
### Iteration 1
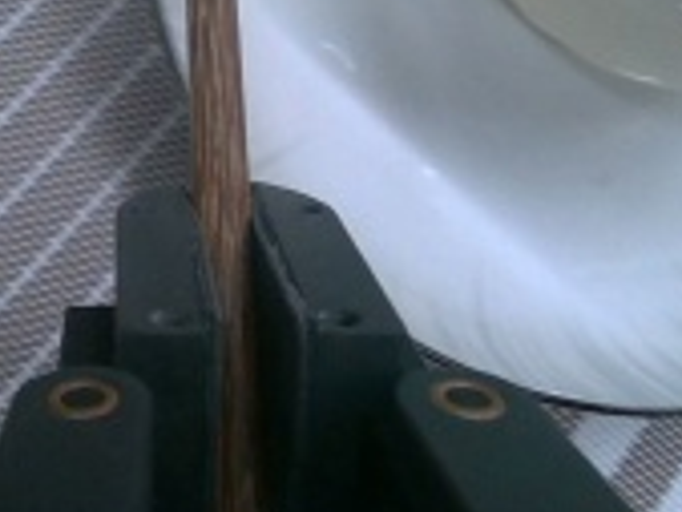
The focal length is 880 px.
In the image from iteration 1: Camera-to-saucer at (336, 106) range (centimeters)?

Looks like 18.3 centimeters.


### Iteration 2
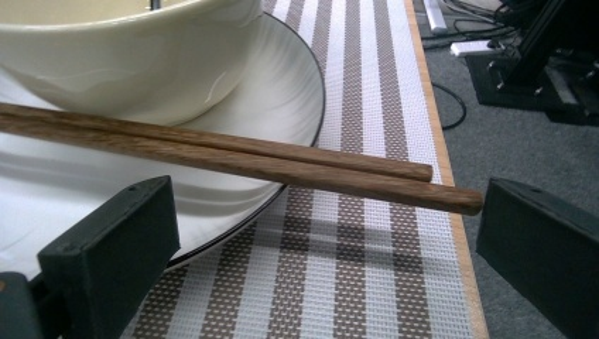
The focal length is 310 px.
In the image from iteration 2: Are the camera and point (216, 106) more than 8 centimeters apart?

Yes.

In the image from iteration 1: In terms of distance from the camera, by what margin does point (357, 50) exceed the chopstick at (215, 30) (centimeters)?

6.2 centimeters farther.

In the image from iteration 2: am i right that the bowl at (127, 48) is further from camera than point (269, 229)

No.

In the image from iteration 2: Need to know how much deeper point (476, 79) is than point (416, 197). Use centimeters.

About 102.2 centimeters further away.

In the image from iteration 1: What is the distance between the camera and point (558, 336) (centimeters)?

Somewhere near 18.4 centimeters.

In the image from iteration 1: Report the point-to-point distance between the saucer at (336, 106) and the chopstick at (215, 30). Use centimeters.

approx 6.0 centimeters

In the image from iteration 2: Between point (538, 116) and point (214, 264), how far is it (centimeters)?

Best guess: 125.4 centimeters.

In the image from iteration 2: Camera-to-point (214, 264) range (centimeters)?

Looks like 11.8 centimeters.

